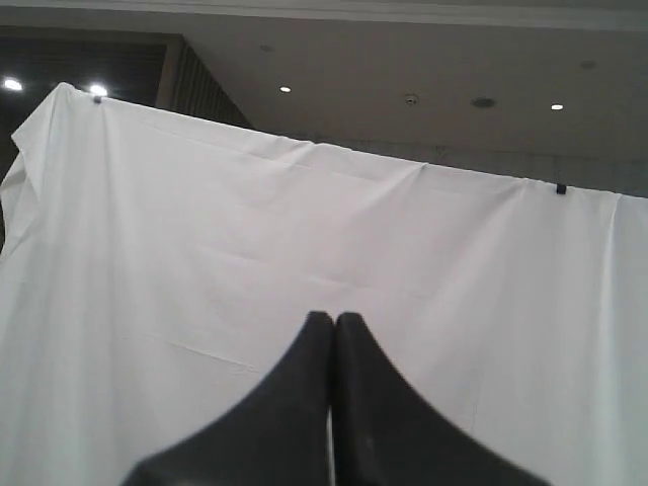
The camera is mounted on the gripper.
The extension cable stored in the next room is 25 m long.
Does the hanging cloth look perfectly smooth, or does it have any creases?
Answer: It is plain, with soft folds and some creases running through it.
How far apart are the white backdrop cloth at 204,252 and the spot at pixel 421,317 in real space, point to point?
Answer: Estimated: 54.9 cm.
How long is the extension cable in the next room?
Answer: The extension cable in the next room is 25 m long.
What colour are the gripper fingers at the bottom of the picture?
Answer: Black or very dark grey
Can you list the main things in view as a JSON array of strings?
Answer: ["hanging cloth", "ceiling", "ceiling lights", "dark clips", "gripper fingers"]
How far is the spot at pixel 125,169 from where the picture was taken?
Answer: Depth: 129.6 cm.
